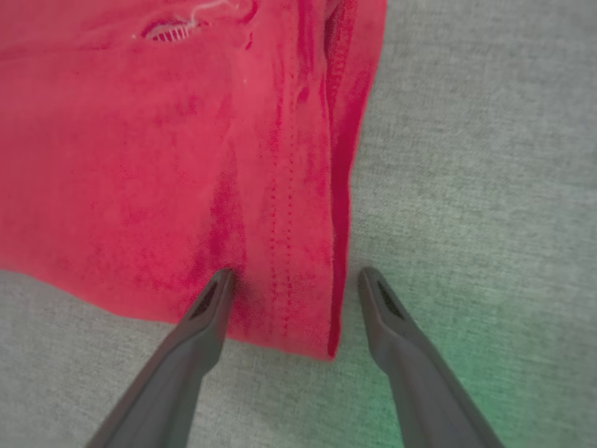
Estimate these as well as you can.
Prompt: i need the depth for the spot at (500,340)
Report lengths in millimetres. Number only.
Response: 92

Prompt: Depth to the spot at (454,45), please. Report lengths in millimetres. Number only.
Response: 103

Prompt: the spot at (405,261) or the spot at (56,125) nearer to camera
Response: spot at (405,261)

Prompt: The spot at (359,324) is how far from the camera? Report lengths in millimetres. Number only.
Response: 98

